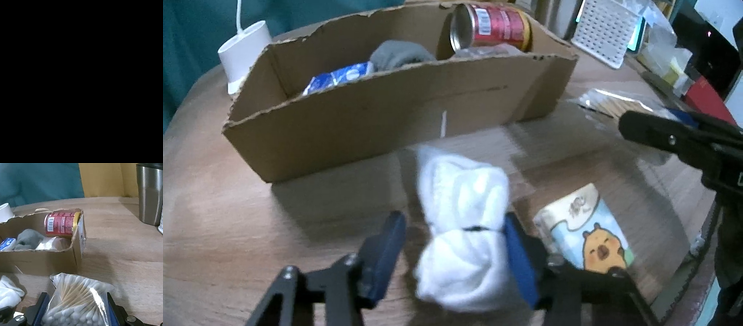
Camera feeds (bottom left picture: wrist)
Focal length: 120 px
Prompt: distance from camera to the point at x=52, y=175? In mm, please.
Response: 447 mm

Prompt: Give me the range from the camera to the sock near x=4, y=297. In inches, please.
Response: 6.1 in

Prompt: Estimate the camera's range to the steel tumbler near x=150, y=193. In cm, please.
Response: 24.1 cm

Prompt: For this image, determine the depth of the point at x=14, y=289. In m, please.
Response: 0.175 m

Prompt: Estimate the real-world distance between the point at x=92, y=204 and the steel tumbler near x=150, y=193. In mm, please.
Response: 226 mm

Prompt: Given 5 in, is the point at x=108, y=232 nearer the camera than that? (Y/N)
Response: N

